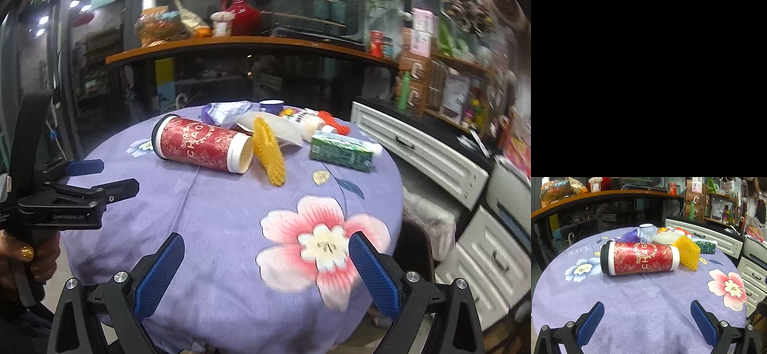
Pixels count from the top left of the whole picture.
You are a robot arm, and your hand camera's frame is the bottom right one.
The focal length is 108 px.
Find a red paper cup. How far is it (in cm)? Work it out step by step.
Pixel: (640, 259)
Edge pixels: (638, 273), (641, 243)
Size in pixels = √((641 - 638)² + (273 - 243)²) = 30 px
Physical size ≈ 6.9 cm
Distance = focal length · physical size / size in pixels = 108 · 6.9 / 30 = 24.8 cm
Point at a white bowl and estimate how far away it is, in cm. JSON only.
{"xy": [666, 237], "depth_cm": 29.1}
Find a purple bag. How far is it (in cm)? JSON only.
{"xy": [627, 237], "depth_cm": 27.7}
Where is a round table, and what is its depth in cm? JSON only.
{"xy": [629, 302], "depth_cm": 19.9}
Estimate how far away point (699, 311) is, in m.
0.088
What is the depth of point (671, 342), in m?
0.135
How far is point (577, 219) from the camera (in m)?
1.278
